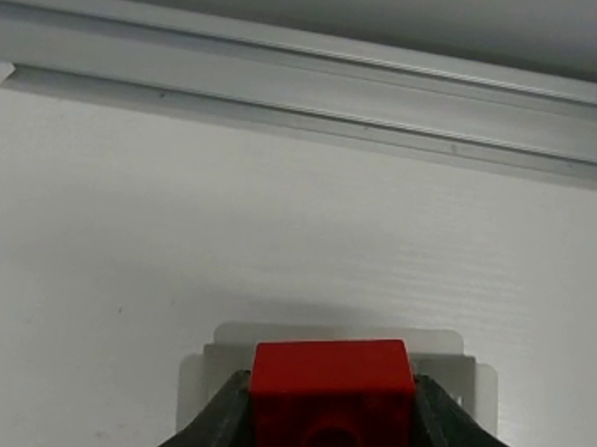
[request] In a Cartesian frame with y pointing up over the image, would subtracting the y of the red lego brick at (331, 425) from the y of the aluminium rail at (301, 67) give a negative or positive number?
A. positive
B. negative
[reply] A.
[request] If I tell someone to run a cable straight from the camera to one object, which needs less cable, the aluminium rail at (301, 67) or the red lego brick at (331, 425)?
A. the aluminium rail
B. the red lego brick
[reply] B.
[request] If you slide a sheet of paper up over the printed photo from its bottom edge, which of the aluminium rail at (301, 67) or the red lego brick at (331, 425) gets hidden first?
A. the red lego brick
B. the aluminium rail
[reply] A.
